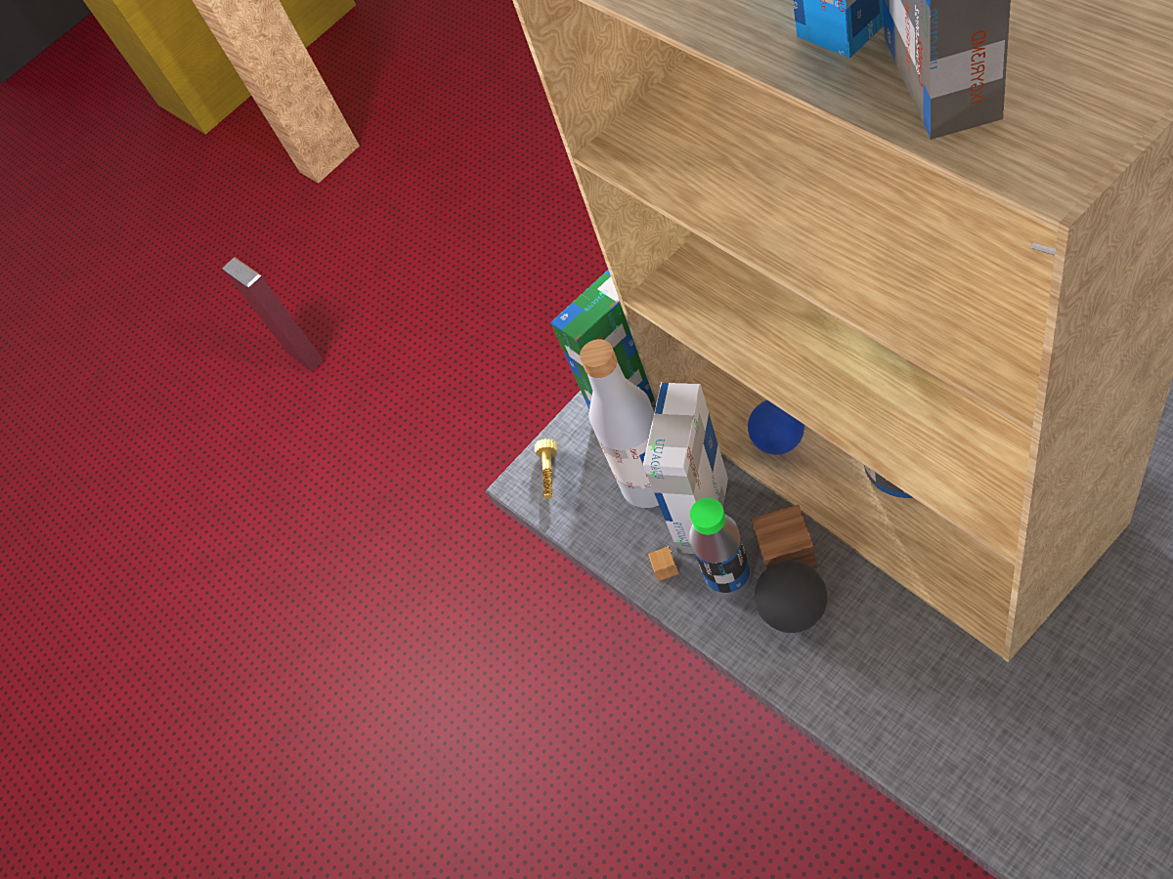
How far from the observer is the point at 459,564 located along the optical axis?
7.239ft

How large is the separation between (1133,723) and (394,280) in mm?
2001

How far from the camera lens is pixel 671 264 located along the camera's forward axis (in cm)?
110.6

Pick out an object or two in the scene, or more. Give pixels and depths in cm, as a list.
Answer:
- bolt (546, 453): 124.2 cm
- block (784, 537): 108.6 cm

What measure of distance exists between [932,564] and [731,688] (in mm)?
918

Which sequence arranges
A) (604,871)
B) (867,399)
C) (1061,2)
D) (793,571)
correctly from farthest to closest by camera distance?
(604,871)
(793,571)
(867,399)
(1061,2)

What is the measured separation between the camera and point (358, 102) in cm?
303.7

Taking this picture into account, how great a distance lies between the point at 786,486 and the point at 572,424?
25.2 centimetres

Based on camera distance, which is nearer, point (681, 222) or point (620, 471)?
point (681, 222)

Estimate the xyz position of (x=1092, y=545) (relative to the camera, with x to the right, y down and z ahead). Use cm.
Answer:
(43.6, 9.1, 99.9)

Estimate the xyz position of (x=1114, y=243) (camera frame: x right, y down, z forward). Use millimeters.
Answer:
(281, -104, 616)

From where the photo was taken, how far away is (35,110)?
3.392 metres

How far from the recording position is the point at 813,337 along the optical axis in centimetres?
102.0

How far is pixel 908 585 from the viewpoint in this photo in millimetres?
1075

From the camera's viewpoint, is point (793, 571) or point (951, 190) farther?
point (793, 571)

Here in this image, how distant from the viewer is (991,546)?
878 mm

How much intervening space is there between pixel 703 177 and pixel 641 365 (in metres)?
0.340

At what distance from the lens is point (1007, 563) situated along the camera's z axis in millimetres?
1063
